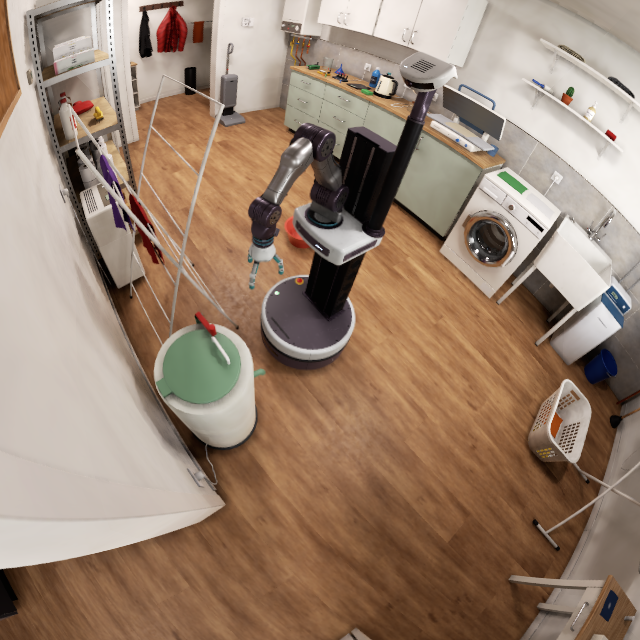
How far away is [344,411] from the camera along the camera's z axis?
164.2 centimetres

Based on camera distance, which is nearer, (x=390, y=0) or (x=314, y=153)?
(x=314, y=153)

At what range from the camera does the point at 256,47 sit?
2.840 meters

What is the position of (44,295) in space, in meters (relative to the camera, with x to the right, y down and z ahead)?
(-0.530, -0.047, 0.430)

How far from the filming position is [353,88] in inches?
92.84

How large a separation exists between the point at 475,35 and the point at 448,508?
3507 millimetres

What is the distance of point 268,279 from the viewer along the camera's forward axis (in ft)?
6.693

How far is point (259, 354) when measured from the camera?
173.7 centimetres

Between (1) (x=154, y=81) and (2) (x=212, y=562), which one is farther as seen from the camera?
(1) (x=154, y=81)

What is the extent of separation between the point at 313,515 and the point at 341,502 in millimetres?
156

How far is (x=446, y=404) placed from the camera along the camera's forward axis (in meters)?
1.763

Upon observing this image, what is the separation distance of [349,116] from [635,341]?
11.277 ft

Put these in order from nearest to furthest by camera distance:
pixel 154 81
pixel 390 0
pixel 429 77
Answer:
pixel 429 77, pixel 390 0, pixel 154 81

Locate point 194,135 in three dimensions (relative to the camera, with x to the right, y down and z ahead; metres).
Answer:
(-1.502, -2.208, 3.053)

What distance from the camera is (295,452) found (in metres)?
1.475

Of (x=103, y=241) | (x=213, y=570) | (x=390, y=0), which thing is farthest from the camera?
(x=390, y=0)

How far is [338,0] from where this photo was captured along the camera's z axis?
1910 millimetres

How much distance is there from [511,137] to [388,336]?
2025 mm

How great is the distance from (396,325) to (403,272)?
51.2 cm

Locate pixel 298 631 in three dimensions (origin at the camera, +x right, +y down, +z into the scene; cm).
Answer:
(-10.3, 149.2, 94.8)

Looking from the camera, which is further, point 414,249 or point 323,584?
point 414,249

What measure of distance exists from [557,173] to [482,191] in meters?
0.786

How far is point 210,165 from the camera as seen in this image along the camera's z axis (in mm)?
2708
